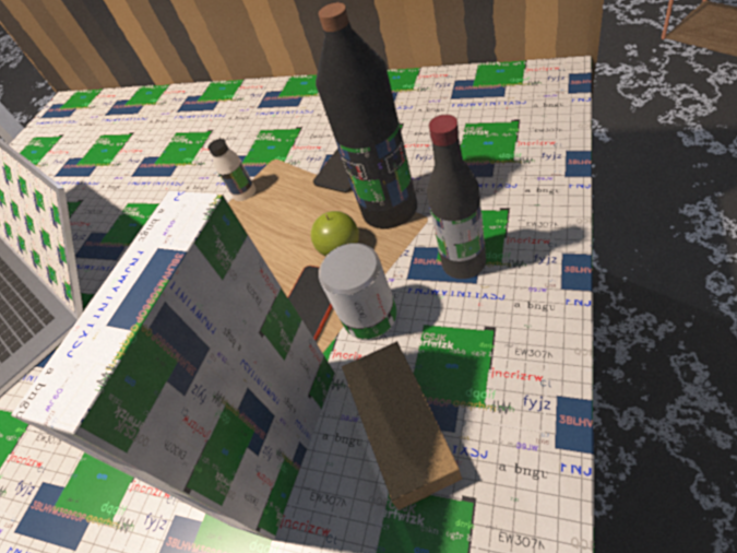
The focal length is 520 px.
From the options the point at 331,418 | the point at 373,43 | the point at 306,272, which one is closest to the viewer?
the point at 331,418

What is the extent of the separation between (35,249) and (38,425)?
0.620m

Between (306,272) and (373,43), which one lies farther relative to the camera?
(373,43)

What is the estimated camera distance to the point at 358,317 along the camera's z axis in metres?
0.620

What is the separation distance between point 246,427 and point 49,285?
55.4 cm

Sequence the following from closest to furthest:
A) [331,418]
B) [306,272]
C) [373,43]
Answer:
[331,418] < [306,272] < [373,43]

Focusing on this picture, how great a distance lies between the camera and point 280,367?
519 millimetres

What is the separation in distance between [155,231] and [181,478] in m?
0.188

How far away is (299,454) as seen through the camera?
22.90 inches

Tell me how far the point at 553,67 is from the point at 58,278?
0.888m

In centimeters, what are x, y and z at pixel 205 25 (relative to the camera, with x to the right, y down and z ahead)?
(-33.0, -50.9, 104.5)

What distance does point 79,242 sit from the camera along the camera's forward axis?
3.033 feet

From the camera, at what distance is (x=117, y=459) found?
35.0 cm

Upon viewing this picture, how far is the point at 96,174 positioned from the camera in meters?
1.042

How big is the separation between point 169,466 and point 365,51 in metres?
0.459

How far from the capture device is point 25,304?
0.841 metres

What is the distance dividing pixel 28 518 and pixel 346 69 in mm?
644

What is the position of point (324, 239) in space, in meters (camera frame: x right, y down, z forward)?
(-0.060, -0.051, 0.714)

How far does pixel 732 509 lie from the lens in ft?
3.222

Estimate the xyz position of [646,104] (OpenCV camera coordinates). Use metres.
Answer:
(0.904, -0.559, 1.665)

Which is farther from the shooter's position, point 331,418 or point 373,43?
point 373,43

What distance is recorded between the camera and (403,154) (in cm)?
69.4

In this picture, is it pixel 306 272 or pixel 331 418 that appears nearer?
pixel 331 418
